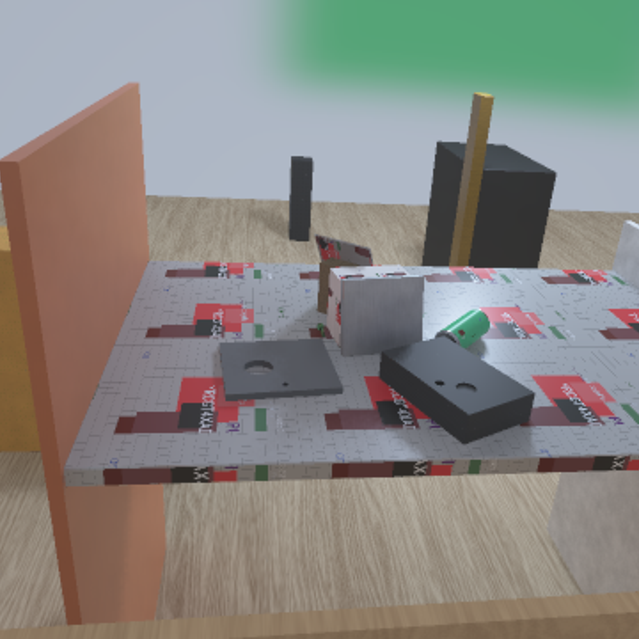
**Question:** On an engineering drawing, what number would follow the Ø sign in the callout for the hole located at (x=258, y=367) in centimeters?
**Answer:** 4.8 cm

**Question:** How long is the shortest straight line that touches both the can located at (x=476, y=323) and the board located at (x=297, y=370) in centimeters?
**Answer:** 19.4 cm

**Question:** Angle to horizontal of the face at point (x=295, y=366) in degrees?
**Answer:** 0°

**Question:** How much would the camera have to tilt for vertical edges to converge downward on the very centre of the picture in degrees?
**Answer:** 65°

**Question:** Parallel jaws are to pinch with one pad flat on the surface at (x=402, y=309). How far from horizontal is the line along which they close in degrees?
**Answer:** 12°

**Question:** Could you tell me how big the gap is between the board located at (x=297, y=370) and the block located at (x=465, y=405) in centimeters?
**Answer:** 7.1 cm

